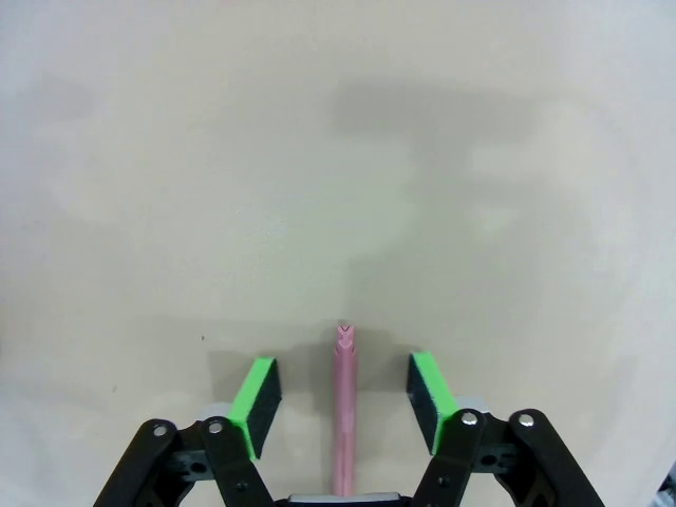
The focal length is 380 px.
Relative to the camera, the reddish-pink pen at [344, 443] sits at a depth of 16.0 centimeters.
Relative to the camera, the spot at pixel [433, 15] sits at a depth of 12.1 centimeters.
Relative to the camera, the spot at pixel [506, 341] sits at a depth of 15.2 centimeters.
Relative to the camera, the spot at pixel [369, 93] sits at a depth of 13.0 centimeters.
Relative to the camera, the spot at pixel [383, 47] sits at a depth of 12.5 centimeters.
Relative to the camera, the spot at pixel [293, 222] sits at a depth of 14.1 centimeters.
